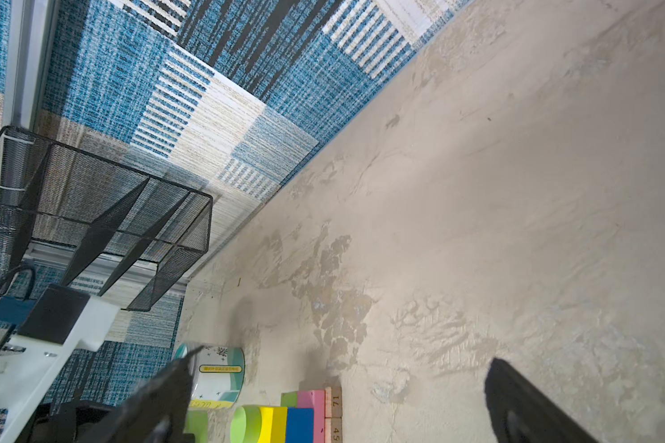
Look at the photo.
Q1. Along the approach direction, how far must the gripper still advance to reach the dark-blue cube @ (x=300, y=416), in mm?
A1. 105 millimetres

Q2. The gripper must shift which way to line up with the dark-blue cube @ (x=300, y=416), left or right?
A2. left

